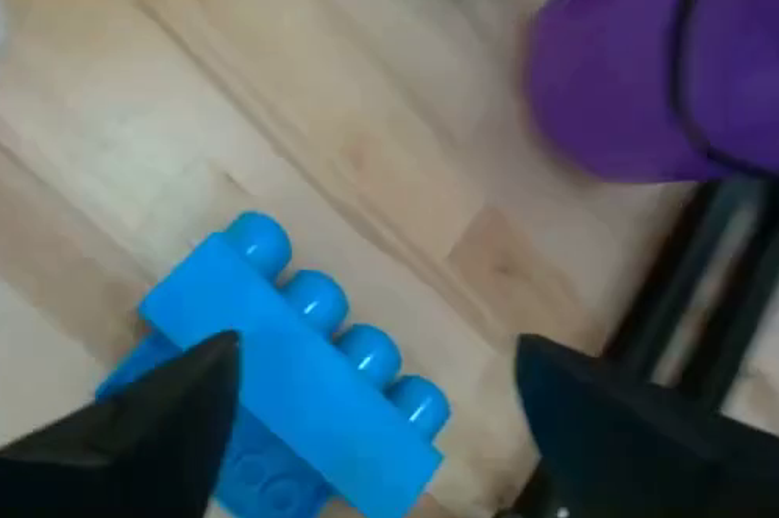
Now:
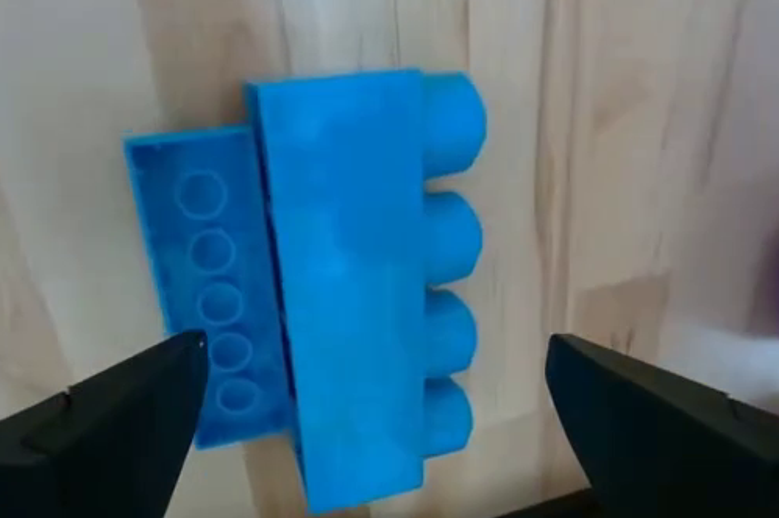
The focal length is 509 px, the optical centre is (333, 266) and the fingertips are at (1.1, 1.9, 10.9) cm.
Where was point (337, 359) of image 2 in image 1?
[310, 420]
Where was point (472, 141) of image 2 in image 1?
[280, 241]
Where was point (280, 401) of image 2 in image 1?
[312, 482]
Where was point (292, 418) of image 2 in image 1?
[328, 487]
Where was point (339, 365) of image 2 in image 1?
[314, 423]
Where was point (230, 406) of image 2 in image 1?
[282, 508]
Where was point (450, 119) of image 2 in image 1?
[257, 242]
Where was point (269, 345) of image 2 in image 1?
[276, 451]
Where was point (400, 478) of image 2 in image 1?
[424, 465]
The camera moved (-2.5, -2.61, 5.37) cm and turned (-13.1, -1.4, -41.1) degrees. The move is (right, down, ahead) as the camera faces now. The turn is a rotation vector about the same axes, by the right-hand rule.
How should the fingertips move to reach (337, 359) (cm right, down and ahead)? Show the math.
In image 1: (310, 420)
Lens distortion: small
Corrected for the turn = (310, 420) rotated by (13.1, 1.4, 41.1) degrees = (269, 262)
Parallax in y = 262 - 359 = -97 px
Pixels from centre = 262 - 266 = -4 px
Depth = (focal length · move down - pixels from centre · move ahead) / parallax = (509 · (-2.61) - (-4) · 5.37) / (-97) = (-1328.49 - (-21.48)) / (-97) = -1307.01 / (-97) = 13.5 cm
Right of the camera = (x - centre x) · depth / focal length = (337 - 333) · 13.5 / 509 = 0.1 cm
Down from the camera = (y - centre y) · depth / focal length = (359 - 266) · 13.5 / 509 = 2.5 cm
From the fingertips = (right, down, depth) - fingertips = (0.1, 2.5, 13.5) - (1.1, 1.9, 10.9) = (-1.0, 0.6, 2.6) cm
Between the fingers? no
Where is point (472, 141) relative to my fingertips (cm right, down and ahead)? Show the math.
In image 1: (280, 241)
Lens distortion: small
Corrected for the turn = (280, 241) rotated by (13.1, 1.4, 41.1) degrees = (362, 105)
Parallax in x = 362 - 472 = -110 px
Pixels from centre = 362 - 333 = 29 px
Depth = (focal length · move right - pixels from centre · move ahead) / parallax = (509 · (-2.5) - 29 · 5.37) / (-110) = (-1272.5 - 155.73) / (-110) = -1428.23 / (-110) = 13.0 cm
Right of the camera = (x - centre x) · depth / focal length = (472 - 333) · 13.0 / 509 = 3.6 cm
Down from the camera = (y - centre y) · depth / focal length = (141 - 266) · 13.0 / 509 = -3.2 cm
From the fingertips = (right, down, depth) - fingertips = (3.6, -3.2, 13.0) - (1.1, 1.9, 10.9) = (2.5, -5.1, 2.1) cm
Between the fingers? no
